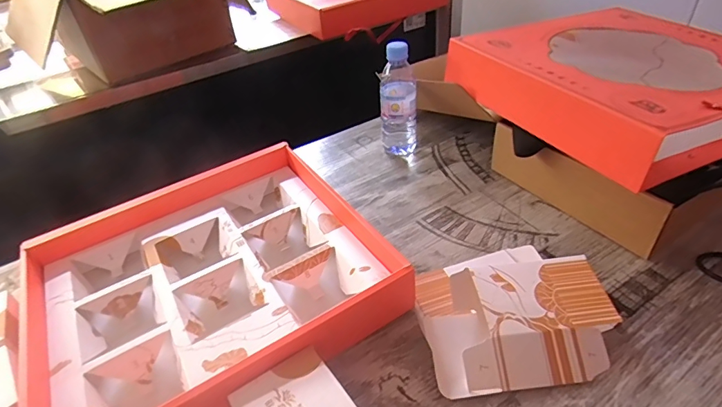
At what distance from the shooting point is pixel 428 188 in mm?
672

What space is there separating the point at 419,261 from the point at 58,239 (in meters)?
0.468

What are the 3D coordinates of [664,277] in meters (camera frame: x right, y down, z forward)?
(0.355, 0.086, 0.506)

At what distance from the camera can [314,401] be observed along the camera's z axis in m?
0.372

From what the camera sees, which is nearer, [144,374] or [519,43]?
[144,374]

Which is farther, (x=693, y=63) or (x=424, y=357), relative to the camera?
(x=693, y=63)

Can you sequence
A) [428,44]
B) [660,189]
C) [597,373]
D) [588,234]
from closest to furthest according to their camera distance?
1. [597,373]
2. [660,189]
3. [588,234]
4. [428,44]

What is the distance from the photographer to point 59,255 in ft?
1.838

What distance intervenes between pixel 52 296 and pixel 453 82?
1.972ft

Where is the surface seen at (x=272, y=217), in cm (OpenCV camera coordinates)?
(-12.0, 1.9, 59.1)

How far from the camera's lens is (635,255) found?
1.745 feet

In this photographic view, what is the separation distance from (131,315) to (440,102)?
21.38 inches

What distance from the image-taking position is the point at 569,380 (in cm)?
41.5

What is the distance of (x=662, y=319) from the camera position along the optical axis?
463mm

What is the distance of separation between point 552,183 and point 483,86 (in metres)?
0.167

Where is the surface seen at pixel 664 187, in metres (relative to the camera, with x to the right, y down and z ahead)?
(0.345, -0.018, 0.492)

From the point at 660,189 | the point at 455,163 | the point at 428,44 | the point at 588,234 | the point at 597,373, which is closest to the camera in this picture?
the point at 597,373

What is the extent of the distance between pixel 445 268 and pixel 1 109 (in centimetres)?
109.8

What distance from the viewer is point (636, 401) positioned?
400 mm

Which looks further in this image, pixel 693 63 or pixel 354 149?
pixel 354 149

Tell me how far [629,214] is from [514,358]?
0.249 meters

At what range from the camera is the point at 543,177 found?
24.01 inches

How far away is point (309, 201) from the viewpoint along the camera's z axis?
61.1 cm
